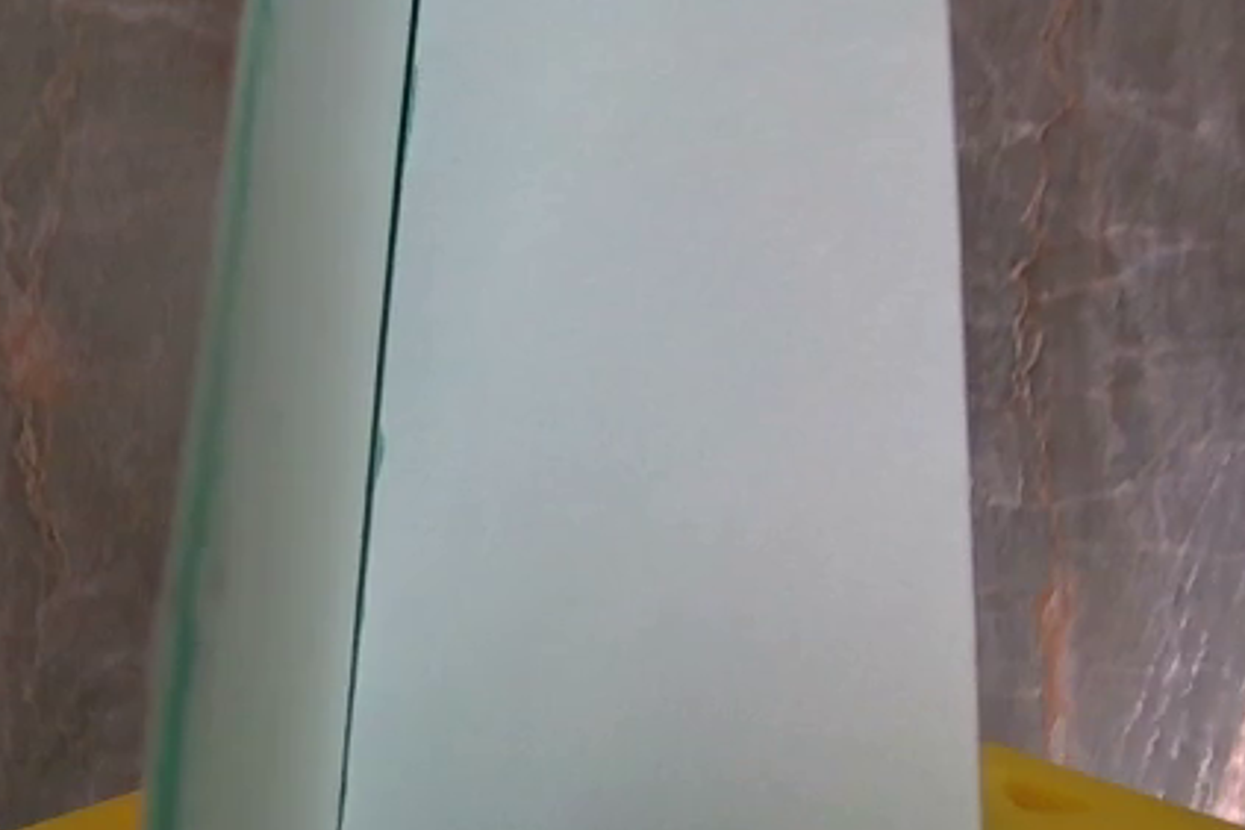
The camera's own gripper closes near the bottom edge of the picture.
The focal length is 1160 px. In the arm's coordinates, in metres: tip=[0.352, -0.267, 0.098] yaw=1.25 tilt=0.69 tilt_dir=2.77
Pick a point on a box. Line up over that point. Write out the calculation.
Box: at (637, 389)
Going straight down, the gripper lands at: (636, 790)
Offset right in the image ≈ 0.000 m
Offset up in the image ≈ 0.026 m
Image right, in the arm's axes = (cos(yaw), sin(yaw)) = (cos(1.25), sin(1.25)) = (0.315, 0.949)
Image up, in the arm's axes = (-sin(yaw), cos(yaw)) = (-0.949, 0.315)
Move = offset right * image right + offset up * image up = 0.000 * (0.315, 0.949) + 0.026 * (-0.949, 0.315) = (-0.025, 0.008) m
Target = tip + move = (0.352, -0.267) + (-0.025, 0.008) = (0.327, -0.259) m
Length of the move = sqrt((-0.025)^2 + 0.008^2) = 0.026 m
Lined up before moving (within 0.02 m)? 0.026 >= 0.02, so no
